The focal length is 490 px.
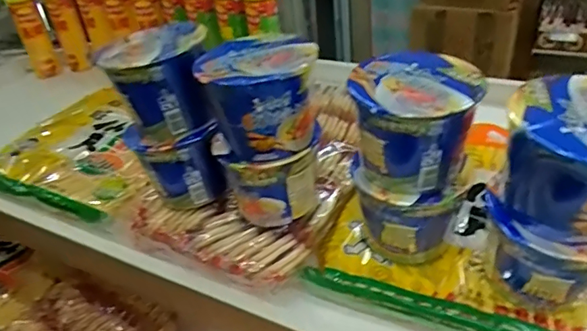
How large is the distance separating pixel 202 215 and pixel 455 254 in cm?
33.0

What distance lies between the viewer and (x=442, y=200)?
1.652ft

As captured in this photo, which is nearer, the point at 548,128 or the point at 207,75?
the point at 548,128

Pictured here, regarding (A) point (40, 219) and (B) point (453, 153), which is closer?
(B) point (453, 153)

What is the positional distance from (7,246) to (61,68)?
0.63 m

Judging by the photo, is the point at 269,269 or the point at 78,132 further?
the point at 78,132

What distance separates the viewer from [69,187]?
83.0 centimetres

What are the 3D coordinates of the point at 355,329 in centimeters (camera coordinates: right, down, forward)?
(6.6, 17.5, 52.0)

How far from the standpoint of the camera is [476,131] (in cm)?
73.1

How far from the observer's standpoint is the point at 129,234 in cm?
69.5

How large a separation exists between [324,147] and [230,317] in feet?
0.96

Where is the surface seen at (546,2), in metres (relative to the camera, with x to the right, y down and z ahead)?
(1.139, -0.735, 2.206)

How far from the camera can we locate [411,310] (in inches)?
20.99

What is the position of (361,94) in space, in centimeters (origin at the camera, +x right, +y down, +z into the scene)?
(6.6, -6.9, 47.1)

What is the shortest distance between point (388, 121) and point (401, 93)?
3.6 centimetres

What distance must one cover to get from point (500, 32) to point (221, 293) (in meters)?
1.81

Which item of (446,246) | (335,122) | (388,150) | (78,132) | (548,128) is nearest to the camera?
(548,128)

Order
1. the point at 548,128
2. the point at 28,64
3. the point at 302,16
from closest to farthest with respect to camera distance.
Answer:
the point at 548,128, the point at 28,64, the point at 302,16

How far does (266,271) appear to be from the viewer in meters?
0.59

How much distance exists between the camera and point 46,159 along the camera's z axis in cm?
93.9

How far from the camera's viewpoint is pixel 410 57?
521 mm

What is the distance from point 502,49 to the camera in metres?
2.03

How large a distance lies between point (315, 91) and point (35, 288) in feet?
2.38
